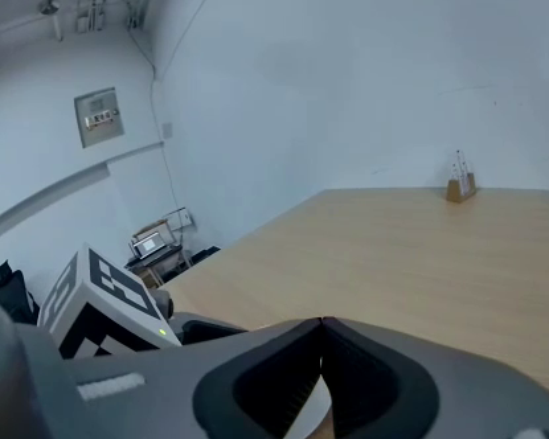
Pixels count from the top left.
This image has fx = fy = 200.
Query: Between the holder and the spot at pixel (179, 271), which is nearer the lens?
Result: The holder.
Query: Find the distance between the spot at pixel (240, 151) and the camera. Report lengths in cm. A rough figure will do.
Result: Around 116 cm.
Query: Estimate how far the spot at pixel (482, 72) lies from the spot at pixel (171, 62) in the physical scene. Report lengths in cm. A rough figure will do.
Result: Around 206 cm.
